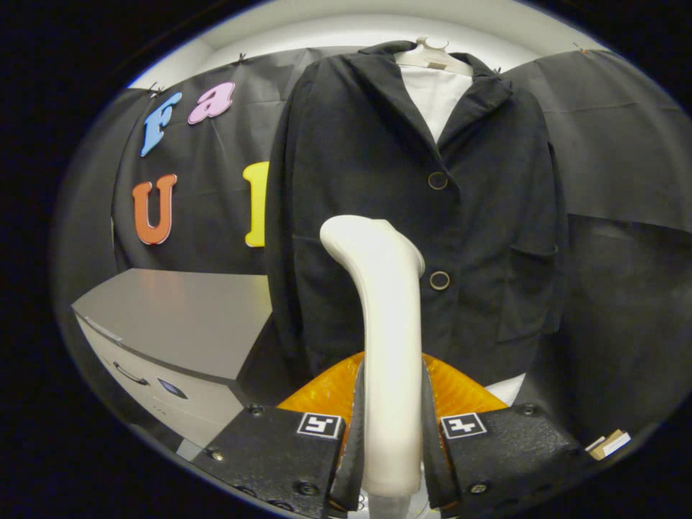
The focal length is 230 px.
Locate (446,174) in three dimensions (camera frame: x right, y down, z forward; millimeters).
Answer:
(101, -105, 213)

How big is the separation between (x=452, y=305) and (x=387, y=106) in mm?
273

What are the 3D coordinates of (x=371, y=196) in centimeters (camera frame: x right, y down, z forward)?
(2.5, -7.6, 23.6)

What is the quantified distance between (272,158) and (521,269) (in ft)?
1.163

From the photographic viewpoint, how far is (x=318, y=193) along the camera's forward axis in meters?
0.238

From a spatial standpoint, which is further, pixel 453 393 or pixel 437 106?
pixel 437 106

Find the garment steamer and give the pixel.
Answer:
[384,317]

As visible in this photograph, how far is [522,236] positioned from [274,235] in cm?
31.1

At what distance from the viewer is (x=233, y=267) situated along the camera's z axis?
2.472ft

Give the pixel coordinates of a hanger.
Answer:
[435, 54]

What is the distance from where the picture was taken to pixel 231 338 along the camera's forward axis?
235mm

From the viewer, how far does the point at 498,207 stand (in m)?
0.229

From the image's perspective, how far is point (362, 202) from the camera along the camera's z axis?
0.780 ft

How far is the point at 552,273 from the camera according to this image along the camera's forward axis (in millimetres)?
220

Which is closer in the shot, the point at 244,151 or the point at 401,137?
the point at 401,137

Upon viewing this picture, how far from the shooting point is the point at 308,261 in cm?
24.4

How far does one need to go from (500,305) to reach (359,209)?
0.215 metres

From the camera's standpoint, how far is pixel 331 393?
0.093 metres

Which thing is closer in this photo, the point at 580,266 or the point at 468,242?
the point at 468,242
